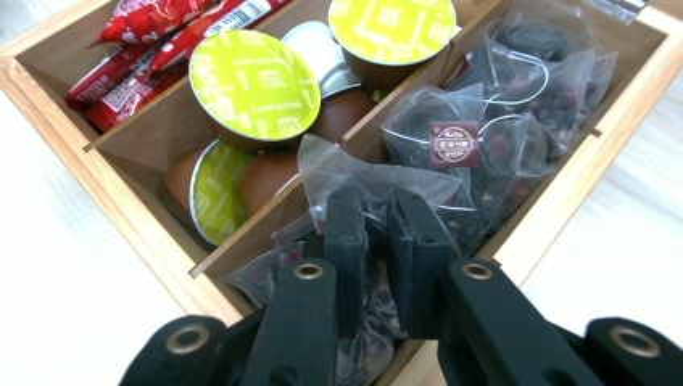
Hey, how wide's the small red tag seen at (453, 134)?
2.0 centimeters.
